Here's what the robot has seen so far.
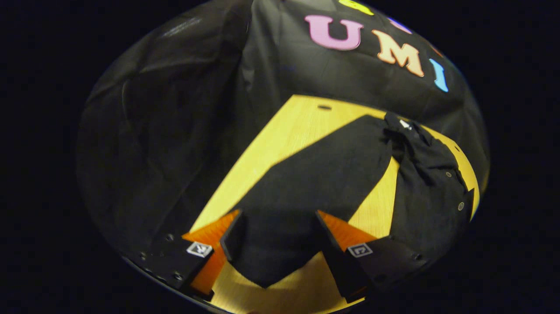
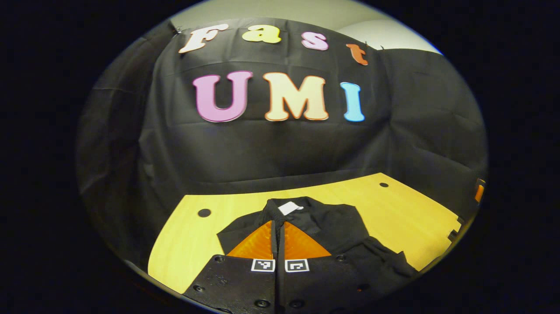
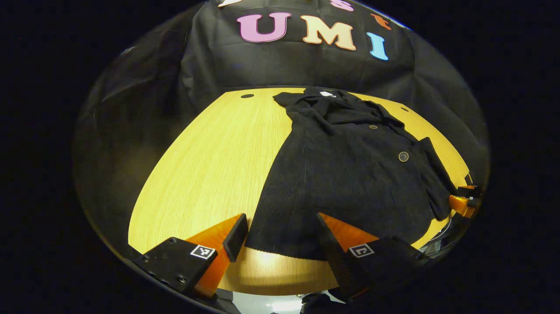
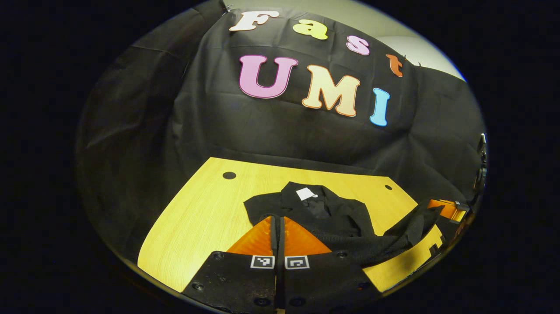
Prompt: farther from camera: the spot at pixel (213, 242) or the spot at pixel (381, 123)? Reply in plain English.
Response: The spot at pixel (381, 123) is deeper.

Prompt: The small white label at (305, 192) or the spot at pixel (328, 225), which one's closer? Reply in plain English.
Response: The spot at pixel (328, 225) is the nearer one.

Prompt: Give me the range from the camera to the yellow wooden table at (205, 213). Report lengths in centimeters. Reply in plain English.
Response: Depth: 29.9 centimetres.

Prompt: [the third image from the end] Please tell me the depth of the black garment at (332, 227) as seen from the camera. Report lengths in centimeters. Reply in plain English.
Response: Depth: 31.4 centimetres.

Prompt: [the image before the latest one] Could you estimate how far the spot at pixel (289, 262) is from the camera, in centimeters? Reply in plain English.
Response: Roughly 9.8 centimetres.

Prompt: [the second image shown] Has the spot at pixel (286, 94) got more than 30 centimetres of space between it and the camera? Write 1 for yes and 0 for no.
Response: 1

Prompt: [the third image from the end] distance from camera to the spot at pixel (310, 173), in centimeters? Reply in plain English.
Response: Its depth is about 74.9 centimetres.

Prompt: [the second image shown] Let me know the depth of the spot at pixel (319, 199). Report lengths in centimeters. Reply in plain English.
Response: About 48.9 centimetres from the camera.

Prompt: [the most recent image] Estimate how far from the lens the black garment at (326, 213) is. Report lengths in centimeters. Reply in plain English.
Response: About 34.7 centimetres.

